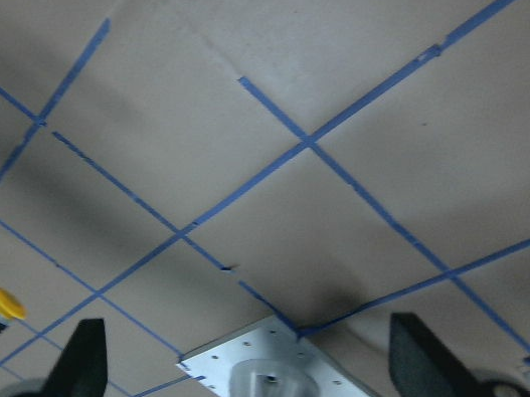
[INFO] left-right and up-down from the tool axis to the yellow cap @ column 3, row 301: 243 millimetres to the left, 141 millimetres down
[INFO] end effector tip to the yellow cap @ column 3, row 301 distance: 446 millimetres
